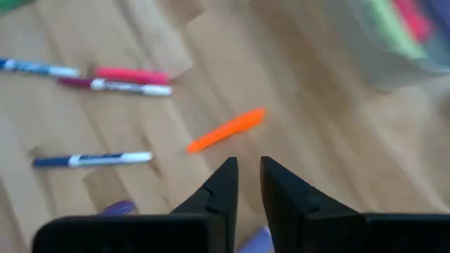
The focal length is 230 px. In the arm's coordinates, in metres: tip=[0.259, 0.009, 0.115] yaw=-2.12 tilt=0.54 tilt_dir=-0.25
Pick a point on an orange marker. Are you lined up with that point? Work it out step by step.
Orange marker: pixel (226, 130)
Spot straight below the gripper: (260, 164)
Offset right in the picture ~ -0.033 m
Offset up in the picture ~ 0.033 m
Picture right, in the arm's axes = (cos(yaw), sin(yaw)) = (cos(-2.12), sin(-2.12)) = (-0.522, -0.853)
Picture up, in the arm's axes = (-sin(yaw), cos(yaw)) = (0.853, -0.522)
Move = offset right * picture right + offset up * picture up = -0.033 * (-0.522, -0.853) + 0.033 * (0.853, -0.522) = (0.045, 0.011) m
Target = tip + move = (0.259, 0.009) + (0.045, 0.011) = (0.304, 0.020) m
Distance to move = sqrt(0.045**2 + 0.011**2) = 0.046 m
Lined up (within 0.02 m)? 0.046 >= 0.02, so no
